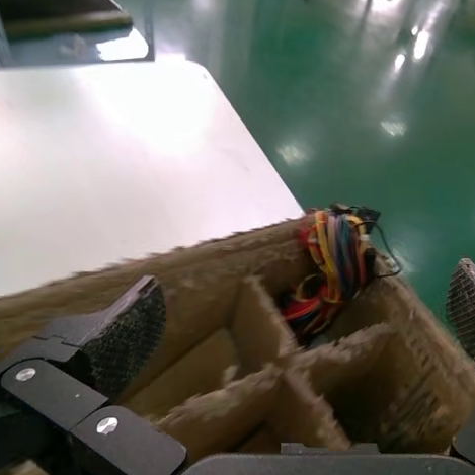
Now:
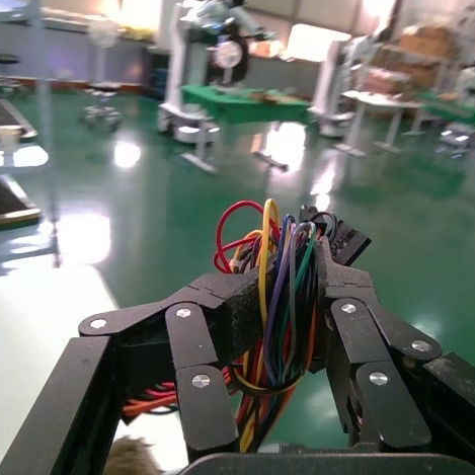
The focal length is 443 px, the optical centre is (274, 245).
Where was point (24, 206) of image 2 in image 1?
[114, 6]
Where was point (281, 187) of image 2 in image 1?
[383, 18]
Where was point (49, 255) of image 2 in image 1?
[144, 62]
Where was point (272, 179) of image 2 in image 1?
[375, 8]
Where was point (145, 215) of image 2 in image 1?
[231, 39]
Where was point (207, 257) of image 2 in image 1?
[298, 90]
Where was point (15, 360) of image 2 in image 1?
[131, 148]
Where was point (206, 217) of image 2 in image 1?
[297, 46]
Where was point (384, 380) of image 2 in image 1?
on the gripper
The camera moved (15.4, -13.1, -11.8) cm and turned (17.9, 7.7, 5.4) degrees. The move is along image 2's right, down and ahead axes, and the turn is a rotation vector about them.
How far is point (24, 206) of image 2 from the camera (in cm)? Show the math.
Same point in image 1: (114, 6)
Lens distortion: small
Without the rotation = (114, 6) rotated by (-17.9, -7.7, -5.4) degrees = (49, 172)
Disparity in y = 172 - 206 = -34 px
Pixels from centre = 172 - 245 = -73 px
Depth = (focal length * move down - pixels from centre * move ahead) / disparity = (443 * (-13.1) - (-73) * (-11.8)) / (-34) = (-5803.3 - 861.4) / (-34) = -6664.7 / (-34) = 196.0 cm
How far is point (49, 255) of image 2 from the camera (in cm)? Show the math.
Same point in image 1: (144, 62)
Lens distortion: small
Without the rotation = (144, 62) rotated by (-17.9, -7.7, -5.4) degrees = (78, 220)
Disparity in y = 220 - 255 = -35 px
Pixels from centre = 220 - 245 = -25 px
Depth = (focal length * move down - pixels from centre * move ahead) / disparity = (443 * (-13.1) - (-25) * (-11.8)) / (-35) = (-5803.3 - 295) / (-35) = -6098.3 / (-35) = 174.2 cm
